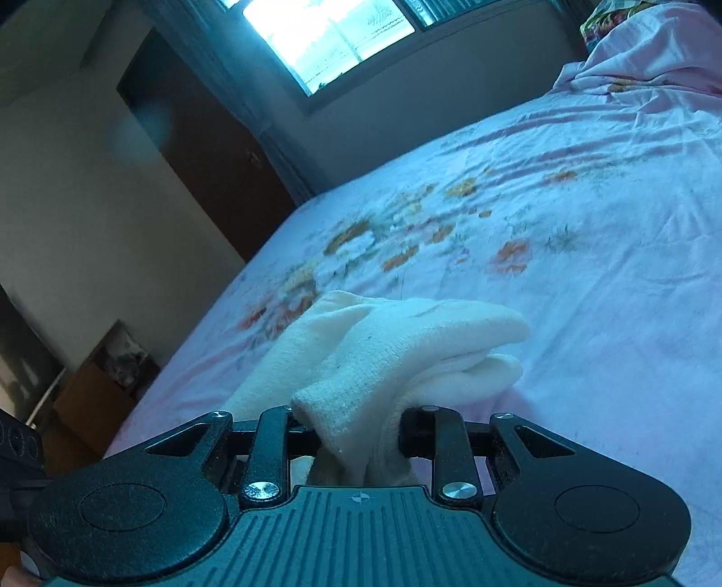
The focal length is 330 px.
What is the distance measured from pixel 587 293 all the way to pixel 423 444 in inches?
8.69

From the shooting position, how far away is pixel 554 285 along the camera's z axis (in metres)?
0.259

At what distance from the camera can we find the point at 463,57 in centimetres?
129.2

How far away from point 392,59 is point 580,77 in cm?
119.6

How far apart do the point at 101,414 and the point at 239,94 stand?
199.7cm

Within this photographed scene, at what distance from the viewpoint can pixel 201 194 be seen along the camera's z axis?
7.938 feet

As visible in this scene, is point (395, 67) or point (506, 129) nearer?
point (506, 129)

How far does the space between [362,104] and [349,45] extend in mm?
439

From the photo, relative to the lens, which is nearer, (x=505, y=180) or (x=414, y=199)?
(x=505, y=180)

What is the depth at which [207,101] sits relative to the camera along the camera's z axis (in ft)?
5.868

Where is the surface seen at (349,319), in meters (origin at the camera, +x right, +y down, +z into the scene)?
(-0.004, 0.003, 0.152)

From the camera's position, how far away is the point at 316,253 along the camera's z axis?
2.443ft

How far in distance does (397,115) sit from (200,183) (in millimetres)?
1643

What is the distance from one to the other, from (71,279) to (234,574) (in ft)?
8.163

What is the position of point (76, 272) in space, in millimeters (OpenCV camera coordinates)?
(-1893, -262, 1659)

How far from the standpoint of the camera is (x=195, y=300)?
2.401 metres

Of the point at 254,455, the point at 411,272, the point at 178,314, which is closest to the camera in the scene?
the point at 254,455

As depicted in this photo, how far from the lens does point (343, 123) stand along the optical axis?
1.745m

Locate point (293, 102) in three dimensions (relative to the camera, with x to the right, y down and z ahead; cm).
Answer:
(-40.4, -128.4, 175.4)

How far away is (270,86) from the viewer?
1706 millimetres

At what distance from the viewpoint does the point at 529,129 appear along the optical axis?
23.52 inches

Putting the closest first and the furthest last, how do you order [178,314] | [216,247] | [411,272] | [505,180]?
[411,272], [505,180], [178,314], [216,247]

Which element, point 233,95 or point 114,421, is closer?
point 114,421
